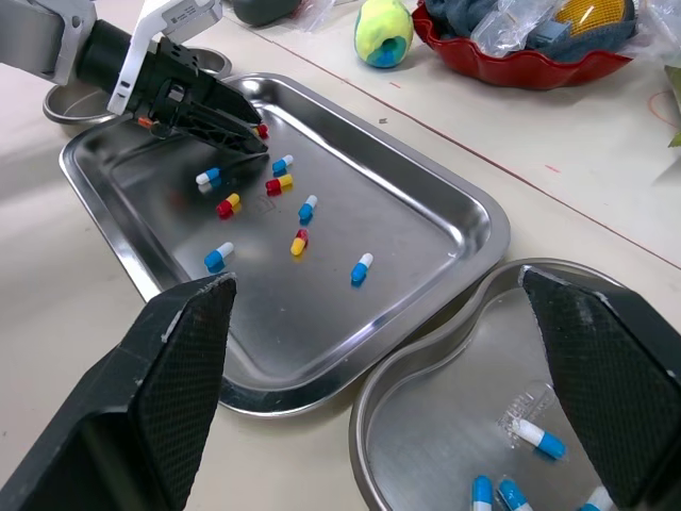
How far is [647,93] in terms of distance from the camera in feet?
1.354

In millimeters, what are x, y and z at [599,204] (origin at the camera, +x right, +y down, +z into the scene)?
(187, -38, 299)

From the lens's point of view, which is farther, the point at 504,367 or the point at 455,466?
the point at 504,367

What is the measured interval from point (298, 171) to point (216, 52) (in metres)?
0.216

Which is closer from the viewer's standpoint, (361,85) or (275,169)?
(275,169)

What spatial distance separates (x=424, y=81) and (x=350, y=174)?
174mm

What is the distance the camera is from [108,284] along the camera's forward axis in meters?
0.256

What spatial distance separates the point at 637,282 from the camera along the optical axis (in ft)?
0.819

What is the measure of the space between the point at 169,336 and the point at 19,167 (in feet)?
1.225

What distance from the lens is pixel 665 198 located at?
11.96 inches

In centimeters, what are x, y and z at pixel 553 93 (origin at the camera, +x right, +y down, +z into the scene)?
(21.4, -16.6, 41.6)

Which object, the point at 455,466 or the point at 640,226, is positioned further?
the point at 640,226

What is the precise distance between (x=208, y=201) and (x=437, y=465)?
23.5cm

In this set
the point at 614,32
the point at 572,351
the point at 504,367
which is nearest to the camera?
the point at 572,351

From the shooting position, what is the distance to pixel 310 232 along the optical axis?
0.288 m

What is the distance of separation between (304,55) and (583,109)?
305 millimetres

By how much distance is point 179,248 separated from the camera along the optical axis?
0.911 feet

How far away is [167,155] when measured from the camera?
0.355 metres

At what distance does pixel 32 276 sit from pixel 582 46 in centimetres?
47.9

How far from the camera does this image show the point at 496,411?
0.659 feet

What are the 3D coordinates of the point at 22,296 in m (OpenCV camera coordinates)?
(-0.195, 0.024, 0.251)

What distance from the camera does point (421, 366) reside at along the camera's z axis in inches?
8.33

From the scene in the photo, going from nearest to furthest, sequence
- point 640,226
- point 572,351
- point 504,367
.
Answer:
point 572,351 < point 504,367 < point 640,226
